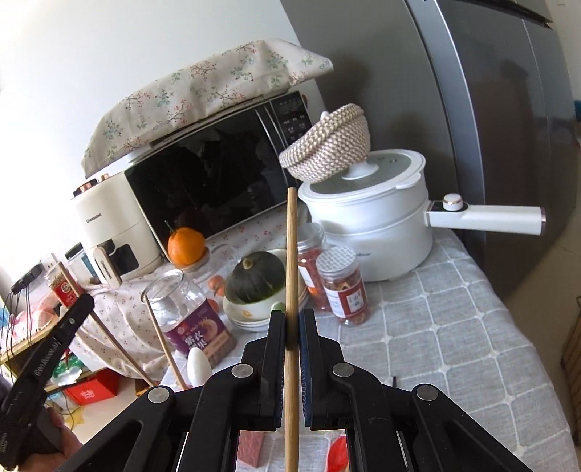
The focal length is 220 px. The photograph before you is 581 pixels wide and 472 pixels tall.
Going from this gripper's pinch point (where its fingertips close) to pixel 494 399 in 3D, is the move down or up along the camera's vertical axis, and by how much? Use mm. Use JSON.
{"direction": "down", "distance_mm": 144}

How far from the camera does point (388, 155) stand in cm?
48.4

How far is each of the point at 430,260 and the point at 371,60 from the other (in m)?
0.484

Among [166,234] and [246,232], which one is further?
[246,232]

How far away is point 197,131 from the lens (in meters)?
0.529

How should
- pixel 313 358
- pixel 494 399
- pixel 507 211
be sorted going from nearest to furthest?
pixel 313 358, pixel 494 399, pixel 507 211

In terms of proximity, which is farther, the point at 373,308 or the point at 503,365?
the point at 373,308

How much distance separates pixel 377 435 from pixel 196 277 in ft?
1.743

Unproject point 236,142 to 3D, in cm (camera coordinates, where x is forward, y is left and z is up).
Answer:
(56.7, 12.6, 23.2)

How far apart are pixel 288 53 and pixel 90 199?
2.006ft

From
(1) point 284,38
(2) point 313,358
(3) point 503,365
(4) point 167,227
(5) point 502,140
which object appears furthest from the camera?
(1) point 284,38

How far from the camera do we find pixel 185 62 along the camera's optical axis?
72.2 centimetres

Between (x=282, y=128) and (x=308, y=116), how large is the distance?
72 mm

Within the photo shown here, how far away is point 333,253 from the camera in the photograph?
0.385m

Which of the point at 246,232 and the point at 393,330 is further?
the point at 246,232

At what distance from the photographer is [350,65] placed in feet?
1.951

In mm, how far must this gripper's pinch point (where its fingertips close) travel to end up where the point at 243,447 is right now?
234

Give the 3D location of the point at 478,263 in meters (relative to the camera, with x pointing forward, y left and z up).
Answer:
(0.502, -0.428, -0.043)

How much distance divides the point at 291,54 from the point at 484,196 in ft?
1.674

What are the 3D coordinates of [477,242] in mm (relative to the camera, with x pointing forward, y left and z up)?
(489, -413, 4)

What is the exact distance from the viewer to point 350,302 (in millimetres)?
377

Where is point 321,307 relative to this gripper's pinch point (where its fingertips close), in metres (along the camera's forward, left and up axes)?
(0.328, -0.052, -0.074)

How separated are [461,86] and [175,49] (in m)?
0.890

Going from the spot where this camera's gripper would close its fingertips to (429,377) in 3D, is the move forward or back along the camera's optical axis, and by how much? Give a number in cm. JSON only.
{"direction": "forward", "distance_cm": 14.7}

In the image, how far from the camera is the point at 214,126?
1.764 ft

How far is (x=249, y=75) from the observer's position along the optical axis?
0.495 metres

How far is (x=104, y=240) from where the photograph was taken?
591 mm
